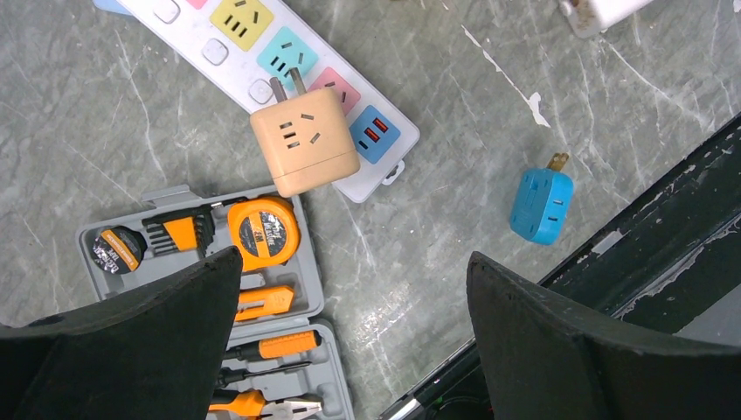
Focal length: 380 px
<question>Rotate this image 180 degrees: would the beige plug then appear higher than the socket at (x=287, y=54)?
[A] yes [B] no</question>
<answer>A</answer>
<question>On a round trip from its current spot to the socket and back, does the gripper's return leg head left in the camera view?
[A] no [B] yes</question>
<answer>A</answer>
<question>If a gradient fades the image to black at its bottom edge, which of the beige plug or the socket would be dimmed more?
[A] the socket [B] the beige plug</question>
<answer>B</answer>
<question>Fill the blank with right or left so the sentence is correct for the camera view: 'The gripper is not to the ___ of the socket.'
[A] right [B] left</question>
<answer>B</answer>
